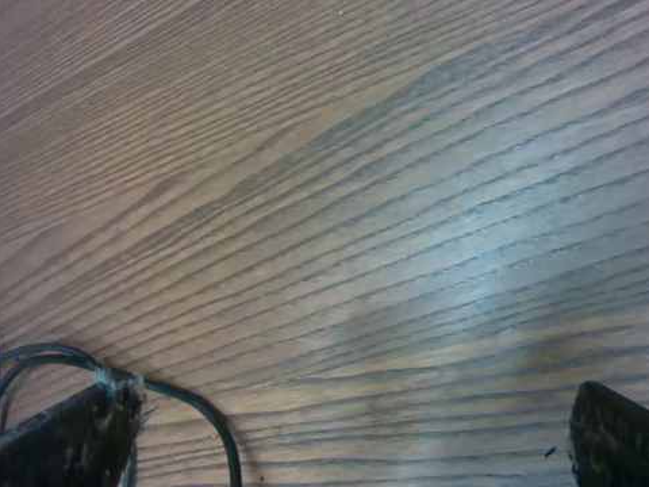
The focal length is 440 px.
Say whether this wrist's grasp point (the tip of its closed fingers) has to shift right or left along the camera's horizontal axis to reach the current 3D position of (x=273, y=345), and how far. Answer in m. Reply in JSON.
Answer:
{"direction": "left", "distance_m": 0.031}

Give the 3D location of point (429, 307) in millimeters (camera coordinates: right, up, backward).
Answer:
(44, -27, -182)

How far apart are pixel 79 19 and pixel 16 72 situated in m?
0.062

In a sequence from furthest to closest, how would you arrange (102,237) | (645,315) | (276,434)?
1. (102,237)
2. (276,434)
3. (645,315)

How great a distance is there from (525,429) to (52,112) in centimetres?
32.6

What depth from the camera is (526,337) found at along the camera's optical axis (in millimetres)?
164

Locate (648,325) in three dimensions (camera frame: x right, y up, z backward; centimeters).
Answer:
(11.7, -3.0, -14.7)

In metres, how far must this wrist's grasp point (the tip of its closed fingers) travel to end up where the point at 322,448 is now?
0.115

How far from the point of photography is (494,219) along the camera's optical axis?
6.86 inches

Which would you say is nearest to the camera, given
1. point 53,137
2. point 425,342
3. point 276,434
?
point 425,342

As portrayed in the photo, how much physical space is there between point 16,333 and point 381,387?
238mm

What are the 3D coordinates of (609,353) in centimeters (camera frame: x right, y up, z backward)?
(10.4, -4.0, -15.2)

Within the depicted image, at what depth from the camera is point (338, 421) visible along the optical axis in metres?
0.193

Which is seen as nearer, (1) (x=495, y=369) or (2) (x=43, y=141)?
(1) (x=495, y=369)

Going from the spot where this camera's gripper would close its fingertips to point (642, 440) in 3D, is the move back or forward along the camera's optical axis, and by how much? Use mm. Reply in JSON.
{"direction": "back", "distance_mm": 26}

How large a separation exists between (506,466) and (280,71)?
0.678 feet

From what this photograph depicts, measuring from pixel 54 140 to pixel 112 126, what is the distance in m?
0.050

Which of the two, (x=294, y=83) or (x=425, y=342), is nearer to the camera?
(x=425, y=342)

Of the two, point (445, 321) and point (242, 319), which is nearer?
point (445, 321)

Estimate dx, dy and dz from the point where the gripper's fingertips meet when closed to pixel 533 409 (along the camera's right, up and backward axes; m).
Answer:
(0.072, -0.029, -0.066)

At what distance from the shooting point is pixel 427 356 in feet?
0.590

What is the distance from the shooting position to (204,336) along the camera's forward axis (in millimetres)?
228

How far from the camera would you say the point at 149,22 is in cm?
27.0

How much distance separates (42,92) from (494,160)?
0.294 meters

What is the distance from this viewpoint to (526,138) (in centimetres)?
17.2

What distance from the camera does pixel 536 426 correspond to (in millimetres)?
159

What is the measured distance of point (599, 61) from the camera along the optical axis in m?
0.163
